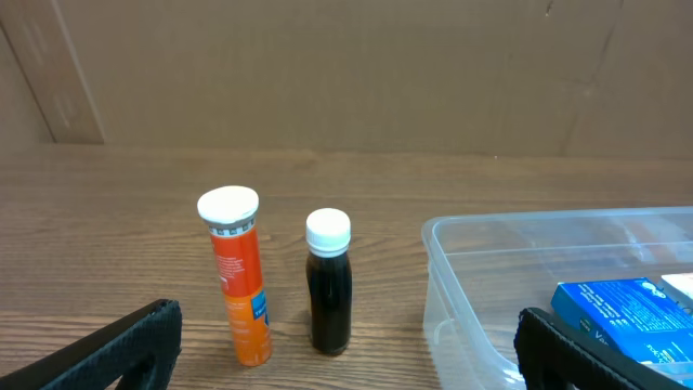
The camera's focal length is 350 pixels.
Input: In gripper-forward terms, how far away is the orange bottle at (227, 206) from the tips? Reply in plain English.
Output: Along the gripper's pointing direction, the orange bottle lies ahead of the fingertips by 10.4 cm.
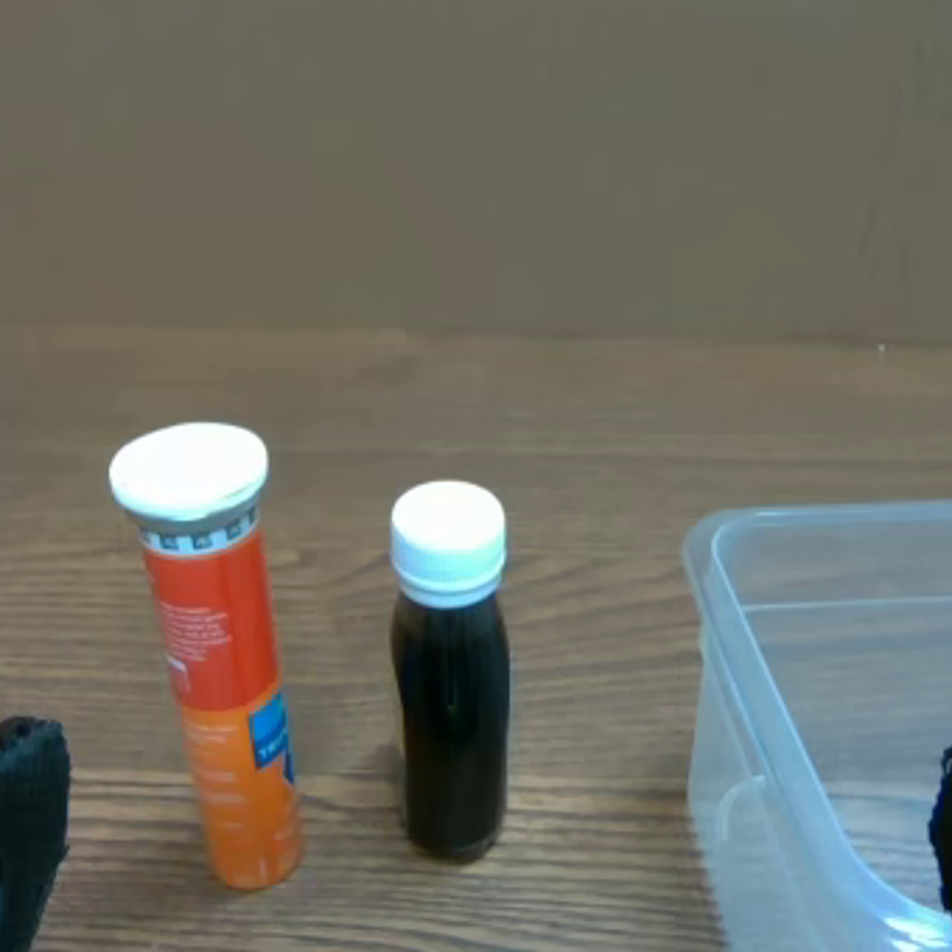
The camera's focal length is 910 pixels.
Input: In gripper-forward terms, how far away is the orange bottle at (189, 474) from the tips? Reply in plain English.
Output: Along the gripper's pointing direction, the orange bottle lies ahead of the fingertips by 10.5 cm.
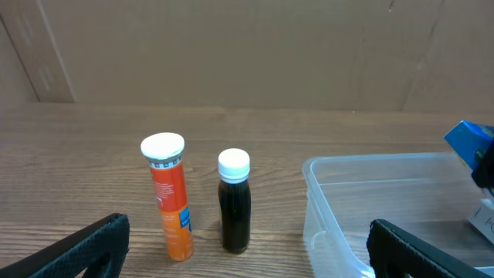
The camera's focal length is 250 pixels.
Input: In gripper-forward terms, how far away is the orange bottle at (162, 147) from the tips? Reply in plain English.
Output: Along the gripper's pointing direction, the orange bottle lies ahead of the fingertips by 10.4 cm.
